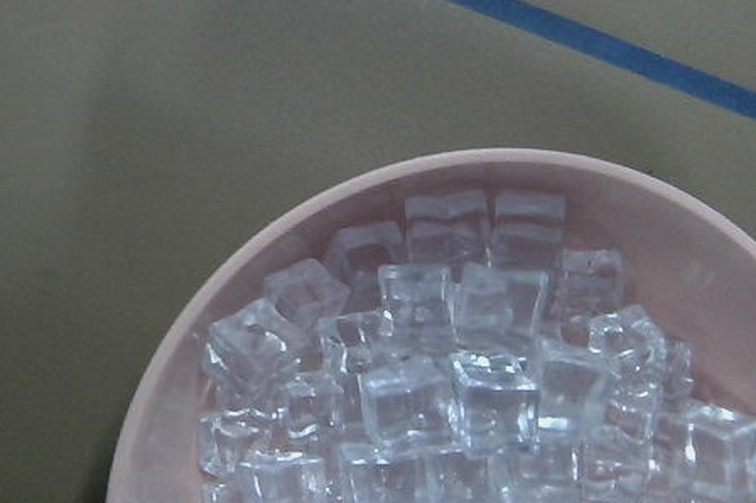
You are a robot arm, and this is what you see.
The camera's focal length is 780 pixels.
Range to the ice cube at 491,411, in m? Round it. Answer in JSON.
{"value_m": 0.24}
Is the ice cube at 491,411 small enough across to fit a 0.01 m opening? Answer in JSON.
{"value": false}
